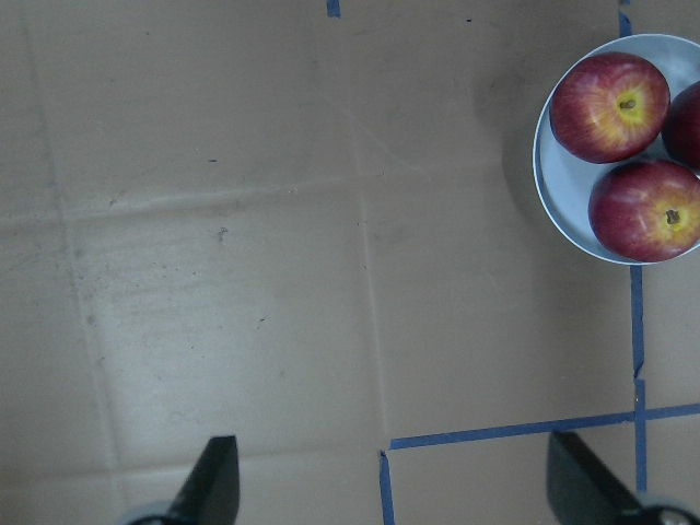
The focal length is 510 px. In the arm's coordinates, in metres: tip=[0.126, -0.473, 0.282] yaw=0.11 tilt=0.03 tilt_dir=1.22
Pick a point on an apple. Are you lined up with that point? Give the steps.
Apple: pixel (608, 108)
Where the gripper would land: (364, 307)
Error right in the image ≈ 0.171 m
Error up in the image ≈ 0.147 m
Image right, in the arm's axes = (cos(yaw), sin(yaw)) = (cos(0.11), sin(0.11)) = (0.994, 0.110)
Image up, in the arm's axes = (-sin(yaw), cos(yaw)) = (-0.110, 0.994)
Move = error right × image right + error up × image up = 0.171 × (0.994, 0.110) + 0.147 × (-0.110, 0.994) = (0.154, 0.165) m
Target = tip + move = (0.126, -0.473) + (0.154, 0.165) = (0.280, -0.308) m
Distance to move = √(0.154² + 0.165²) = 0.226 m
Lined up (within 0.02 m)? 0.226 ≥ 0.02, so no
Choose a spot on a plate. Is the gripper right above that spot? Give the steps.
Plate: pixel (564, 179)
Where the gripper would land: (364, 307)
Error right in the image ≈ 0.168 m
Error up in the image ≈ 0.104 m
Image right, in the arm's axes = (cos(yaw), sin(yaw)) = (cos(0.11), sin(0.11)) = (0.994, 0.110)
Image up, in the arm's axes = (-sin(yaw), cos(yaw)) = (-0.110, 0.994)
Move = error right × image right + error up × image up = 0.168 × (0.994, 0.110) + 0.104 × (-0.110, 0.994) = (0.156, 0.122) m
Target = tip + move = (0.126, -0.473) + (0.156, 0.122) = (0.282, -0.351) m
Distance to move = √(0.156² + 0.122²) = 0.198 m
Lined up (within 0.02 m)? 0.198 ≥ 0.02, so no
